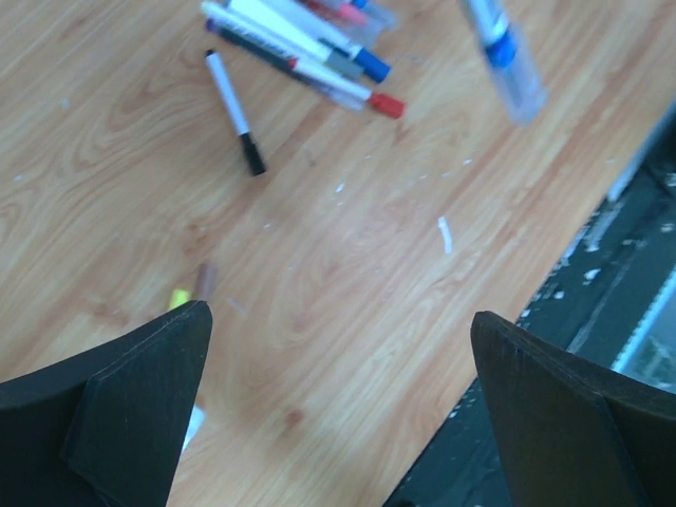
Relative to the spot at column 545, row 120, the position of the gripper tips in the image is lower.
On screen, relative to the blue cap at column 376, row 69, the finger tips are lower.
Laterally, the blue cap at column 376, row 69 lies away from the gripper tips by 2.7 centimeters right.
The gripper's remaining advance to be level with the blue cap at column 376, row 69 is 29.0 centimeters.
